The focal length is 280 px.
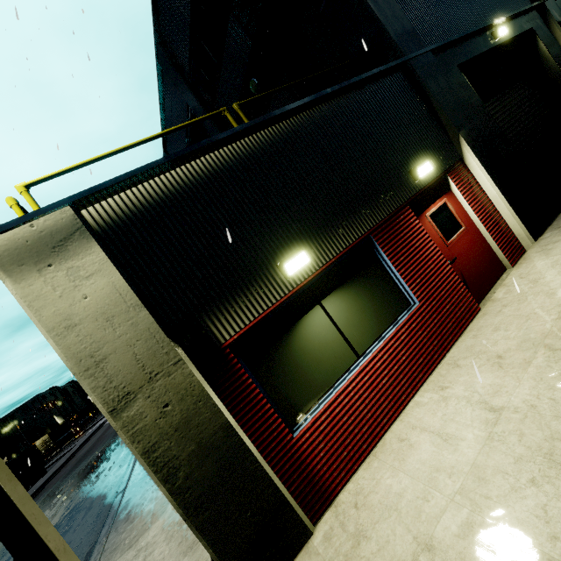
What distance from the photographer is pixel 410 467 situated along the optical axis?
3340 millimetres

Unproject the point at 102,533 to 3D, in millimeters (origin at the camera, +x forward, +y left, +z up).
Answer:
(7266, 4598, -6550)

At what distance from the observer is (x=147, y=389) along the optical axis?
3135 mm

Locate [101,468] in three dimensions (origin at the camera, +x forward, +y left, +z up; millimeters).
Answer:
(16016, 10235, -10735)

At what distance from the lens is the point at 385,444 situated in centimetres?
389

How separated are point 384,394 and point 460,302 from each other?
2460 mm

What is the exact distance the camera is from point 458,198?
6.11 meters

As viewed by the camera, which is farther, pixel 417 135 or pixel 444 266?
pixel 417 135

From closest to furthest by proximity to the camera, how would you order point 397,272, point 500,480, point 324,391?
point 500,480, point 324,391, point 397,272

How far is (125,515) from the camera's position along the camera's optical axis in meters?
7.38

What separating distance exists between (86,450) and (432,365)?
35.5 m

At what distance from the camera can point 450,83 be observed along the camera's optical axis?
6.43 metres

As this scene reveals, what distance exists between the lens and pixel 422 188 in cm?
567

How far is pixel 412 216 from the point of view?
5395 mm

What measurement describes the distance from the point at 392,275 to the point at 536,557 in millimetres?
3659

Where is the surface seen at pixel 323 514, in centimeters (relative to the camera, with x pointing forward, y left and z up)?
(368, -56, -307)

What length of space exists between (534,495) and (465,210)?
539cm

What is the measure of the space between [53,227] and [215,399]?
106 inches

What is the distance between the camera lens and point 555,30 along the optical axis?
30.7ft

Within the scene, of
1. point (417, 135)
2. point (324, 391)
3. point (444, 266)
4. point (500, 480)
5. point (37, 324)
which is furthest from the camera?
point (417, 135)

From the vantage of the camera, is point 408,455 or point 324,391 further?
point 324,391

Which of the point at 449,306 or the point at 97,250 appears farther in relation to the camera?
the point at 449,306

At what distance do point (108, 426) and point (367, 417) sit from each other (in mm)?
43119
